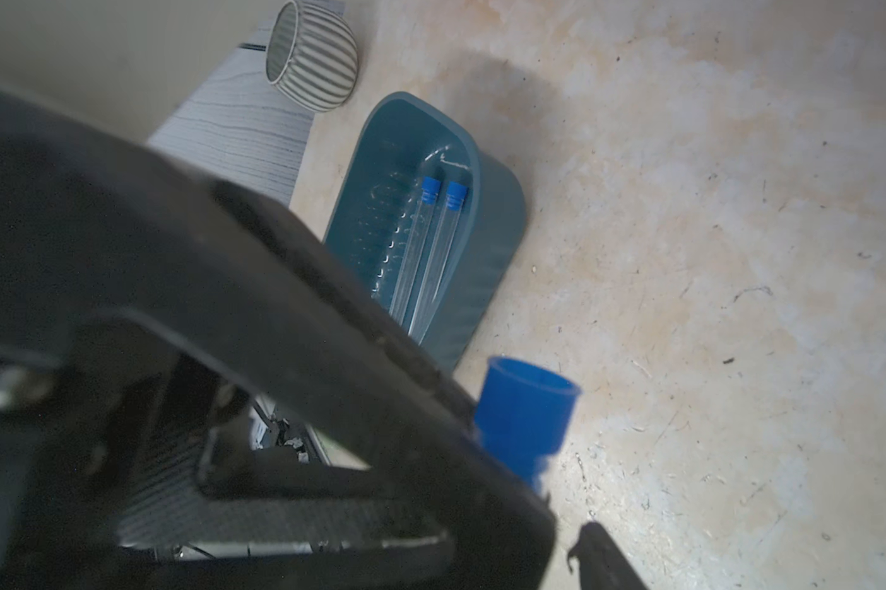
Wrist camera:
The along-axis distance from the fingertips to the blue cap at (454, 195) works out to 27.4cm.
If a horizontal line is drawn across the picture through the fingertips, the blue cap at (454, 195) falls above it.
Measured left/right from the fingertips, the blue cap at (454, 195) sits 2.5cm to the left.
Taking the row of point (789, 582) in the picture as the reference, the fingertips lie above it.
